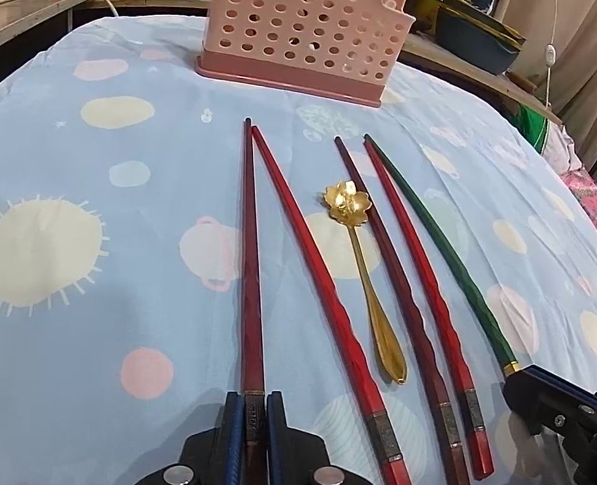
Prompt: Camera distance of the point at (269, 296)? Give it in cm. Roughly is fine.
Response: 16 centimeters

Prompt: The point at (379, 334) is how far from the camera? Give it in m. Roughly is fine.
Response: 0.16 meters

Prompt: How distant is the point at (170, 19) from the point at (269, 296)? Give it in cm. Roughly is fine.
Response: 47 centimeters

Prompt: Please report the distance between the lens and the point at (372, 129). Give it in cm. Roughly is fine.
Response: 30 centimeters

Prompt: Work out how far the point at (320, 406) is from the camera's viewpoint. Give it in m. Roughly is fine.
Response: 0.13 meters

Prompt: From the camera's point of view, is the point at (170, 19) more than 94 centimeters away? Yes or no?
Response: No

